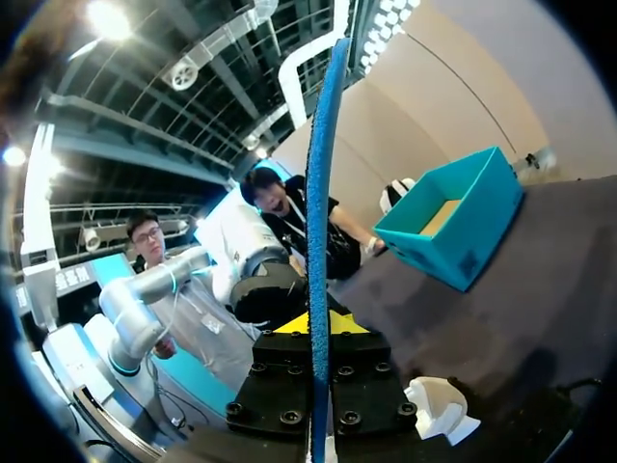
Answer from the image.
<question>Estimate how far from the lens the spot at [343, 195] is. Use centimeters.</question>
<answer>Somewhere near 198.1 cm.</answer>
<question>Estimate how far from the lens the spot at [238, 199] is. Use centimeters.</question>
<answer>Somewhere near 174.6 cm.</answer>
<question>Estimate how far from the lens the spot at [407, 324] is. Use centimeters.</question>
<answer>Somewhere near 38.1 cm.</answer>
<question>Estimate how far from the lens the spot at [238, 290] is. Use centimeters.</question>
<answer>Somewhere near 23.0 cm.</answer>
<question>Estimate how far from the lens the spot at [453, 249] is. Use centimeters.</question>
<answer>Somewhere near 29.8 cm.</answer>
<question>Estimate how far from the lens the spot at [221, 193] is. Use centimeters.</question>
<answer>Somewhere near 568.2 cm.</answer>
